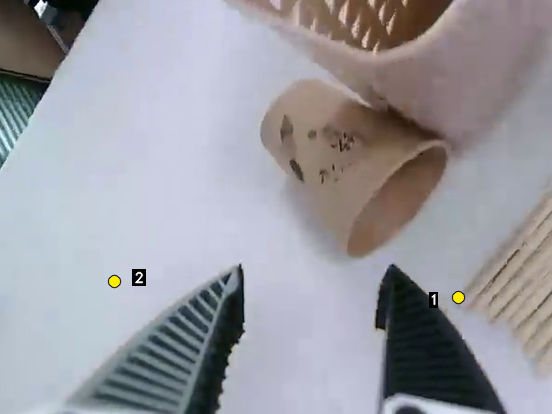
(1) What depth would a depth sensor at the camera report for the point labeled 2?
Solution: 34.1 cm
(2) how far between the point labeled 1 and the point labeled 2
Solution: 25.3 cm
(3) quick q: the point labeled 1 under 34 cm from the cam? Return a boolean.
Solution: true
